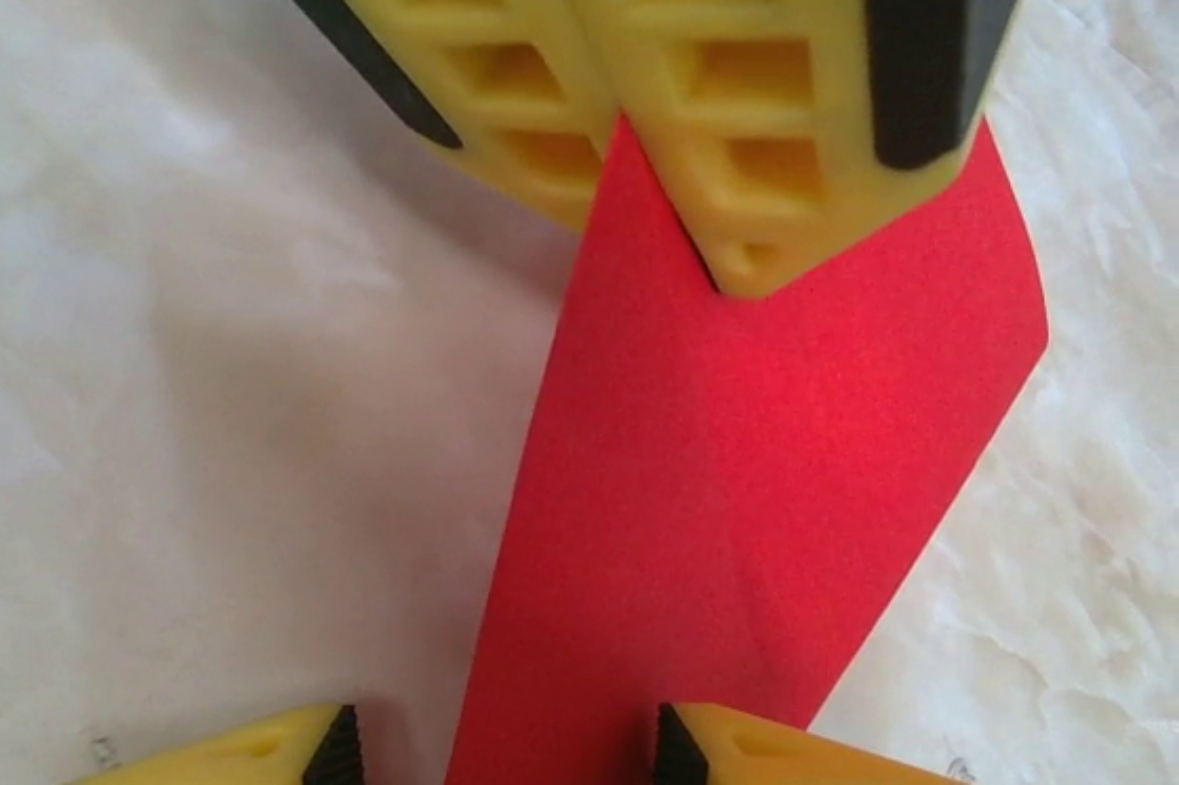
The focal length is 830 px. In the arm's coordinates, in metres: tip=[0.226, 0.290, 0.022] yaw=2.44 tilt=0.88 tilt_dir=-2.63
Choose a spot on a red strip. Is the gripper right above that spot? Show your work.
Red strip: pixel (737, 466)
Going straight down, the gripper lands at: (511, 744)
Offset right in the image ≈ 0.031 m
Offset up in the image ≈ 0.034 m
Image right, in the arm's axes = (cos(yaw), sin(yaw)) = (cos(2.44), sin(2.44)) = (-0.764, 0.645)
Image up, in the arm's axes = (-sin(yaw), cos(yaw)) = (-0.645, -0.764)
Move = offset right · image right + offset up · image up = 0.031 · (-0.764, 0.645) + 0.034 · (-0.645, -0.764) = (-0.046, -0.006) m
Target = tip + move = (0.226, 0.290) + (-0.046, -0.006) = (0.180, 0.284) m
Length of the move = √((-0.046)² + (-0.006)²) = 0.046 m
Lined up (within 0.02 m)? 0.046 ≥ 0.02, so no
